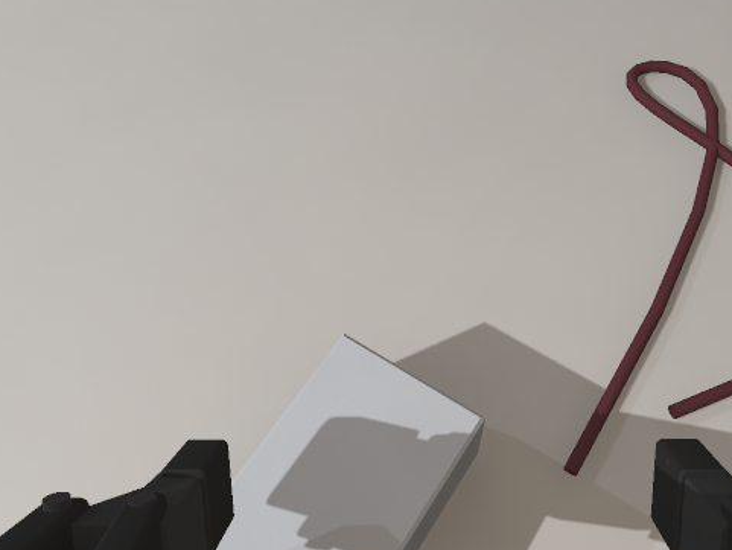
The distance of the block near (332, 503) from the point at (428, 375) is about six centimetres.
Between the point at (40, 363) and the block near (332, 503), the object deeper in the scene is the point at (40, 363).
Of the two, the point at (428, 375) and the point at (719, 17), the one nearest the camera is the point at (428, 375).
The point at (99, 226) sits twenty-five centimetres from the camera.
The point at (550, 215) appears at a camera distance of twenty-four centimetres.
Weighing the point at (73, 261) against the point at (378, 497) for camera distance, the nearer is the point at (378, 497).
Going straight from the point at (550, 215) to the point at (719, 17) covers twelve centimetres.
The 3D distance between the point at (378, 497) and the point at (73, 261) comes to fourteen centimetres.
